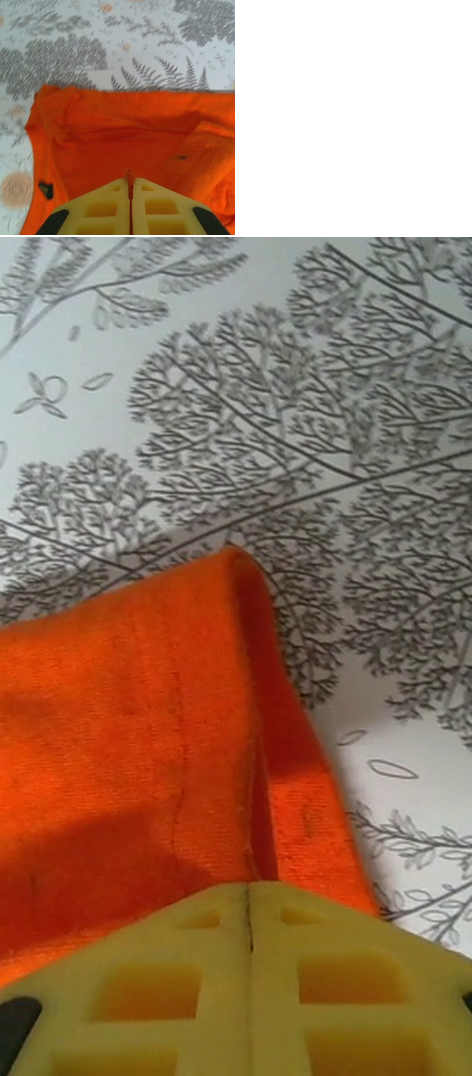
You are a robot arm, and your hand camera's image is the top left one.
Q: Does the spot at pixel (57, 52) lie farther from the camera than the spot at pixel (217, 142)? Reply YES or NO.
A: YES
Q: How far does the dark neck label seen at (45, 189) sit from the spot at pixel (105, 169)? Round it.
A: 0.07 meters
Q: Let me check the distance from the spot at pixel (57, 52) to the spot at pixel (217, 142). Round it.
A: 0.23 meters
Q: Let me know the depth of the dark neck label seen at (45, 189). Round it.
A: 0.21 meters
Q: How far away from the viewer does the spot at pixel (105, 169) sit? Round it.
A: 0.21 meters
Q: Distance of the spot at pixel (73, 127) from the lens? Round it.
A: 0.22 meters
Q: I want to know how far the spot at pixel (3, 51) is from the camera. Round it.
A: 0.25 meters
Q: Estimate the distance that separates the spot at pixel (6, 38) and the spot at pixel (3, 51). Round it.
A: 0.02 meters
